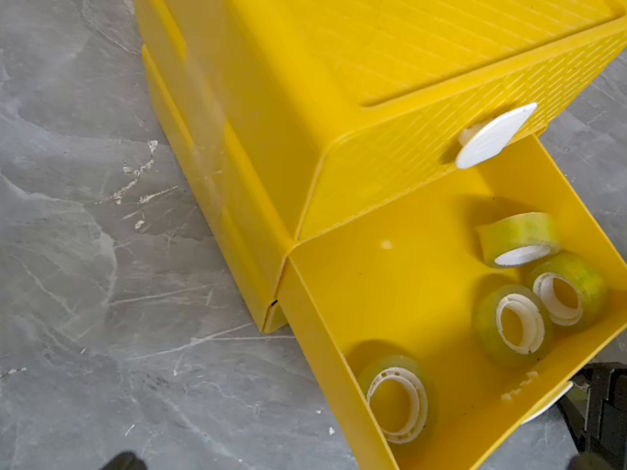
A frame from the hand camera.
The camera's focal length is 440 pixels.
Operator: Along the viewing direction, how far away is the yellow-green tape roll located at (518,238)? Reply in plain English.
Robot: In this image, the depth of the yellow-green tape roll located at (518,238) is roughly 280 millimeters.
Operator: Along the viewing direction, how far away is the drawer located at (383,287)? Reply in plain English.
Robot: In this image, the depth of the drawer located at (383,287) is roughly 279 millimeters.
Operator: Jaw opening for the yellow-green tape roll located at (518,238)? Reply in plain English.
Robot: From the image, the width of the yellow-green tape roll located at (518,238) is estimated at 47 millimeters.
